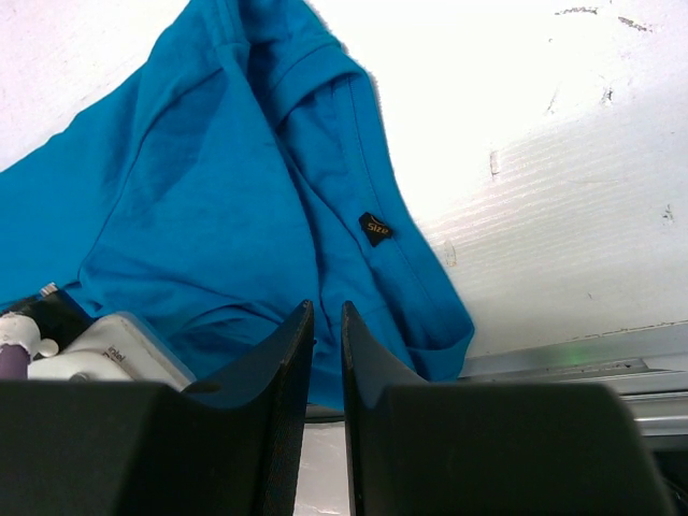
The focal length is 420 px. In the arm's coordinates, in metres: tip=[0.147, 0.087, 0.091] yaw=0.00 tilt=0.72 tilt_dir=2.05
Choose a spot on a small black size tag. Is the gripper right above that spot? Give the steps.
Small black size tag: pixel (376, 230)
Going straight down, the gripper lands at: (389, 260)
Gap right in the picture ≈ -0.007 m
Gap up in the picture ≈ 0.016 m
Picture right, in the arm's axes = (cos(yaw), sin(yaw)) = (cos(0.00), sin(0.00)) = (1.000, 0.000)
Picture up, in the arm's axes = (-sin(yaw), cos(yaw)) = (0.000, 1.000)
Move = gap right × picture right + gap up × picture up = -0.007 × (1.000, 0.000) + 0.016 × (0.000, 1.000) = (-0.007, 0.016) m
Target = tip + move = (0.147, 0.087) + (-0.007, 0.016) = (0.140, 0.103) m
Distance to move = √((-0.007)² + 0.016²) = 0.017 m
Lined up (within 0.02 m)? 0.017 < 0.02, so yes
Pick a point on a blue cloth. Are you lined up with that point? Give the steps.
Blue cloth: pixel (197, 203)
Going straight down, the gripper lands at: (389, 260)
Gap right in the picture ≈ -0.120 m
Gap up in the picture ≈ 0.025 m
Picture right, in the arm's axes = (cos(yaw), sin(yaw)) = (cos(0.00), sin(0.00)) = (1.000, 0.000)
Picture up, in the arm's axes = (-sin(yaw), cos(yaw)) = (0.000, 1.000)
Move = gap right × picture right + gap up × picture up = -0.120 × (1.000, 0.000) + 0.025 × (0.000, 1.000) = (-0.120, 0.025) m
Target = tip + move = (0.147, 0.087) + (-0.120, 0.025) = (0.027, 0.112) m
Distance to move = √((-0.120)² + 0.025²) = 0.123 m
Lined up (within 0.02 m)? 0.123 ≥ 0.02, so no
